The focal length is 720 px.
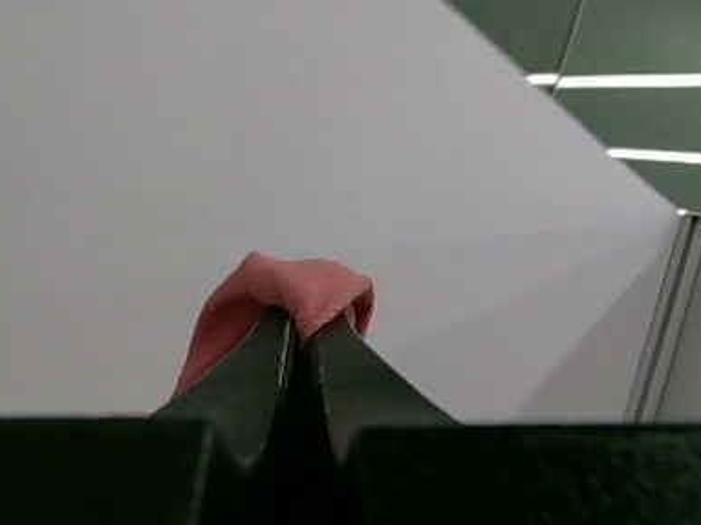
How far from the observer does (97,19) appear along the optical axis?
1.214 ft

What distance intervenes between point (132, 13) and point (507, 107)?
0.348 metres

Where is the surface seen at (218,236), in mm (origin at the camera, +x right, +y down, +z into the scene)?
(-84, -17, 450)

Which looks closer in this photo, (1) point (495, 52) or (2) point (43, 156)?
(2) point (43, 156)

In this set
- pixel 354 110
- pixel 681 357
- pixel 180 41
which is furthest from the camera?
pixel 681 357

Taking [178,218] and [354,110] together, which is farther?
[354,110]

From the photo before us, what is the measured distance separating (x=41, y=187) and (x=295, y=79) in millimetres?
177

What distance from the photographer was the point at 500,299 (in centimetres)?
66.6

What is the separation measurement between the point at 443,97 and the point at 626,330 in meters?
0.432

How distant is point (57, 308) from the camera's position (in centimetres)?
39.3

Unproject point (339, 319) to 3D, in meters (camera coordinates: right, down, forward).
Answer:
(-0.002, 0.009, 0.121)

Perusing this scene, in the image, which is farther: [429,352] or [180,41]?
[429,352]

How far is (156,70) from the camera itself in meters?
0.398

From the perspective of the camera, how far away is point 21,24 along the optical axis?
34.5cm

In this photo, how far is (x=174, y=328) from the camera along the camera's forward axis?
444 mm

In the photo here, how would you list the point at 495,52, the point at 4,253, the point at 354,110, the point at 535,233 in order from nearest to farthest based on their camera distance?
the point at 4,253 < the point at 354,110 < the point at 495,52 < the point at 535,233

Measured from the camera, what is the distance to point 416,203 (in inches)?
22.16

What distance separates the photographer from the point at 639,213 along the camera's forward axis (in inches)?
32.27

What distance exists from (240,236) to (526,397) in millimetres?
391

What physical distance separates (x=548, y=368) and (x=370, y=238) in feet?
0.994

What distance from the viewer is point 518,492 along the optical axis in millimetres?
33

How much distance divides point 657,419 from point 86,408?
0.714 meters

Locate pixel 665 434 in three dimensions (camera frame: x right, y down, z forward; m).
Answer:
(0.015, 0.008, 0.035)
